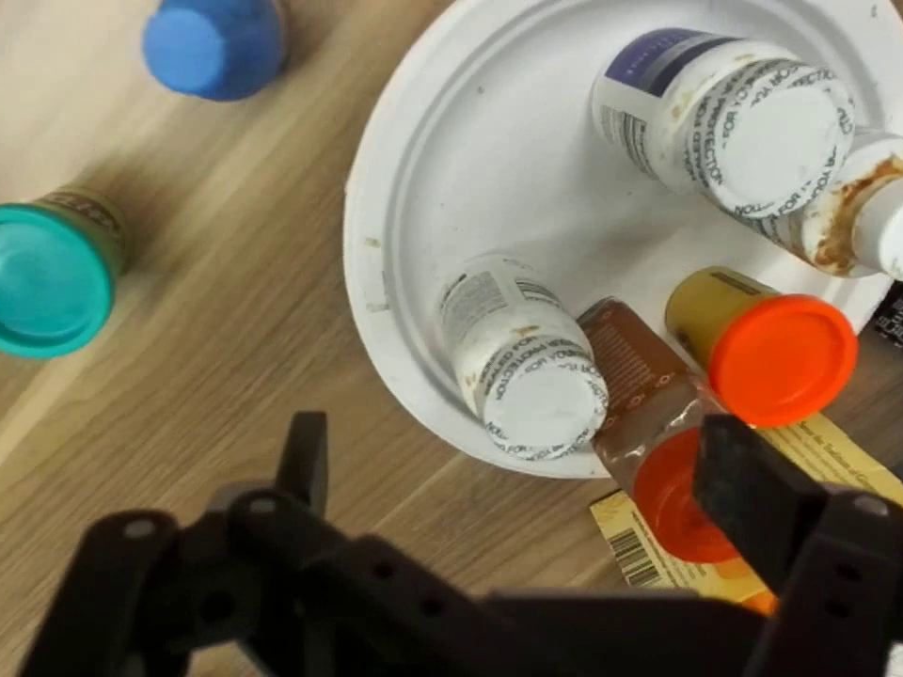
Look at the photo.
1. How about the white bottle near x=529, y=382, does it exceed 6 cm across?
No
2. Which lies at a shorter distance from the camera: the white plate near x=487, y=172 or the white bottle near x=529, y=382?
white bottle
